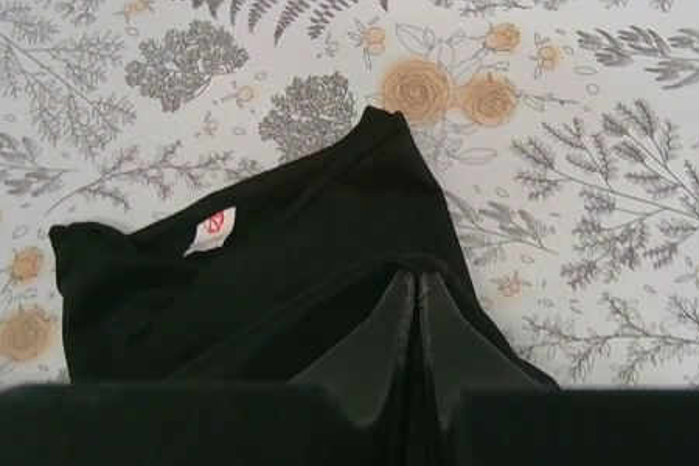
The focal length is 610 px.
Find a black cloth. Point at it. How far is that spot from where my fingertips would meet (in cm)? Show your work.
Where the fingertips would meet: at (417, 282), depth ≈ 14.9 cm
Black cloth: at (252, 309), depth ≈ 31.1 cm
Forward = object depth - fingertip depth = 31.1 - 14.9 = 16.2 cm
Right of the fingertips ≈ -8.6 cm
Down from the fingertips ≈ 3.5 cm
Straight-line distance = √(forward² + right² + down²) = √(16.2² + (-8.6)² + 3.5²) = 18.7 cm
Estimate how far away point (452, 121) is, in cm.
33.0
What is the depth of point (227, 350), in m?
0.31
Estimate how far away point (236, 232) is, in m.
0.33
